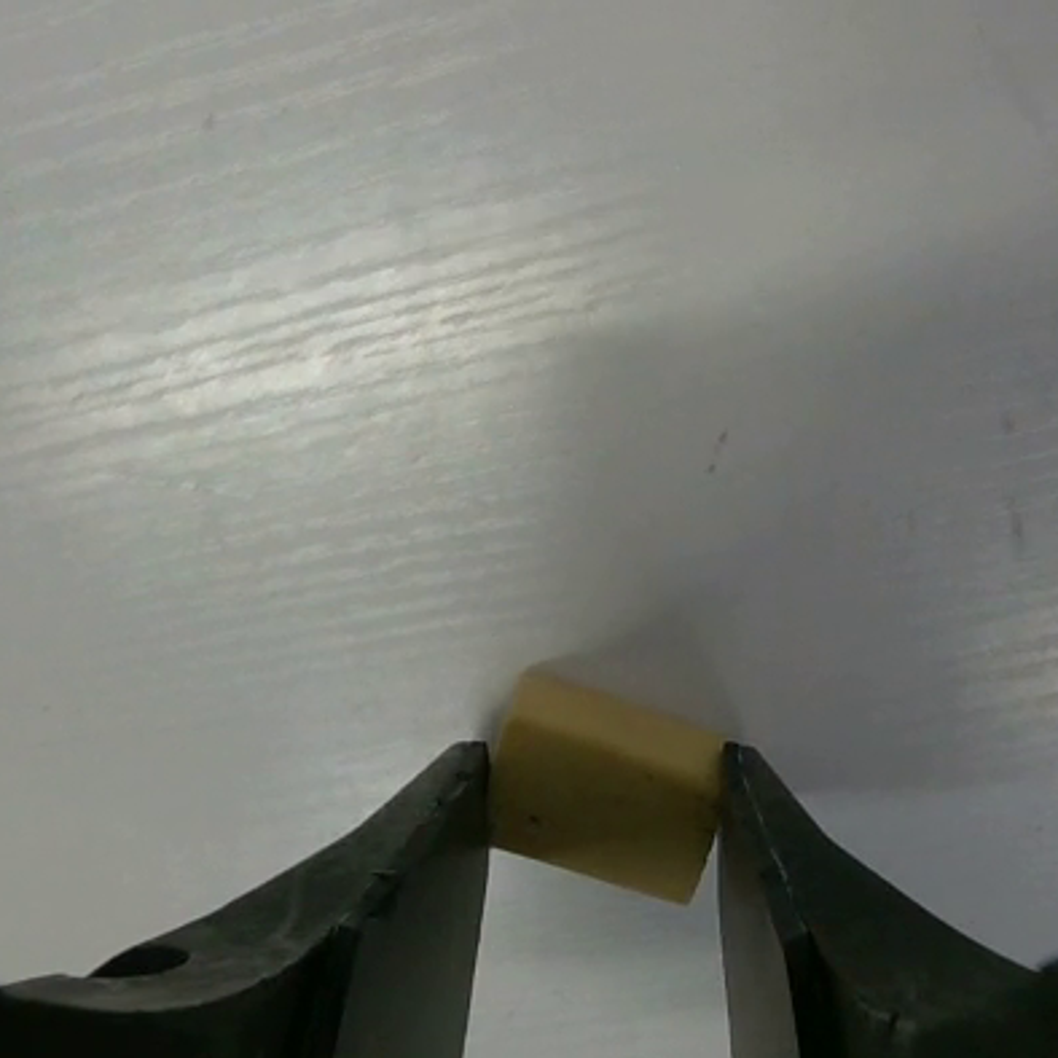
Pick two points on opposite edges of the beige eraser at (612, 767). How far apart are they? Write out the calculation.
Physical size ≈ 2.4 cm
Edge pixels: (578, 871), (633, 708)
Size in pixels = sqrt((633 - 578)^2 + (871 - 708)^2) = 172 px
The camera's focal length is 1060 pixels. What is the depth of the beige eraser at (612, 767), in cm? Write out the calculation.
Distance from the camera = focal length * physical size / size in pixels = 1060 * 2.4 / 172 = 14.8 cm
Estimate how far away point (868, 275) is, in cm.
12.5
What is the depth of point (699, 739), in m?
0.144
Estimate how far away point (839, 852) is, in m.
0.101
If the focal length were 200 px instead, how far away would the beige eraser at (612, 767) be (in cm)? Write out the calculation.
Distance from the camera = focal length * physical size / size in pixels = 200 * 2.4 / 172 = 2.8 cm
